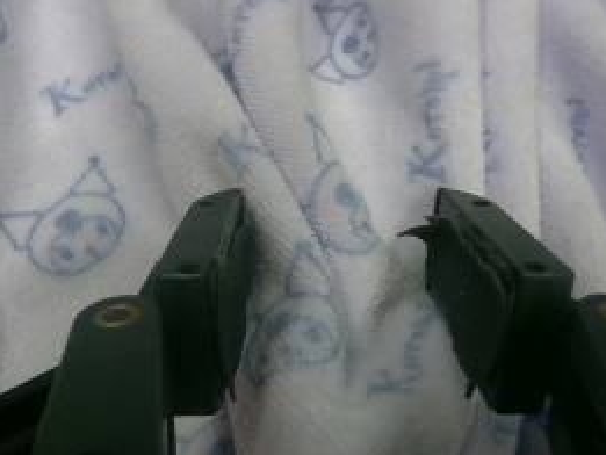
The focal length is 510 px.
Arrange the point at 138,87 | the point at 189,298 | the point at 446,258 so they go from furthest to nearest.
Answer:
the point at 138,87 → the point at 446,258 → the point at 189,298

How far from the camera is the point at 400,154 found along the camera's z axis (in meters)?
0.114

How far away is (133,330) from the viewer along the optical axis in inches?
2.67

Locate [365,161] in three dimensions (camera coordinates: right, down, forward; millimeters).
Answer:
(14, -15, 114)

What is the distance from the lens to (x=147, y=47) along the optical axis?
0.117 meters

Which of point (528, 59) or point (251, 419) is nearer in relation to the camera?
point (251, 419)

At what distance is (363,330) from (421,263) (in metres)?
0.020

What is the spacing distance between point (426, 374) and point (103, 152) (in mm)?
81

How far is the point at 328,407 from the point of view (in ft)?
0.289

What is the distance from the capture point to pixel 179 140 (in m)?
0.110

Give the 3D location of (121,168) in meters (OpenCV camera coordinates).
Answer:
(-0.039, -0.013, 0.109)

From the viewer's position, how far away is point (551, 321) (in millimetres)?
75

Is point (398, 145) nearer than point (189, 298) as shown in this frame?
No

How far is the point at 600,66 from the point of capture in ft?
0.382

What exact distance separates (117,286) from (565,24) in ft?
0.397

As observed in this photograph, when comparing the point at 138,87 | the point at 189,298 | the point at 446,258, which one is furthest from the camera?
the point at 138,87

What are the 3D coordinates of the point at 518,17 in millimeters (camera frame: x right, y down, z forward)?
(53, -51, 124)

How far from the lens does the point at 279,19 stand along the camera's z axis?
12.0 cm

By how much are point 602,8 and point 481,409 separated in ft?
0.333

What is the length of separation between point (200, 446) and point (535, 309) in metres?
0.062

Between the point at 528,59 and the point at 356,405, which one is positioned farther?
the point at 528,59

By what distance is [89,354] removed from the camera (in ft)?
0.207

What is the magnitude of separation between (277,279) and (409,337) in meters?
0.028
